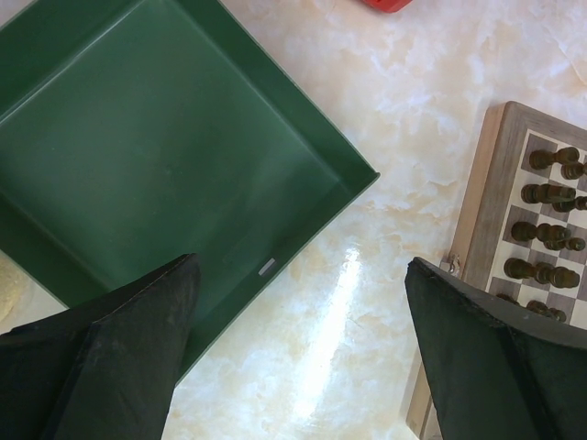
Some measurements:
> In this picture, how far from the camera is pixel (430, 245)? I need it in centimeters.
That's 30.6 cm.
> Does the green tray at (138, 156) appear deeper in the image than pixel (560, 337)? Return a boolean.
true
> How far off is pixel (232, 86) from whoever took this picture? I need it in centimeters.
It's 26.3 cm away.
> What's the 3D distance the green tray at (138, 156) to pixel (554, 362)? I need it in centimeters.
Roughly 25.6 cm.
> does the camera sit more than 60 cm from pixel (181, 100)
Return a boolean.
false
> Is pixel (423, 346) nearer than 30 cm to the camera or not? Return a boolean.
true
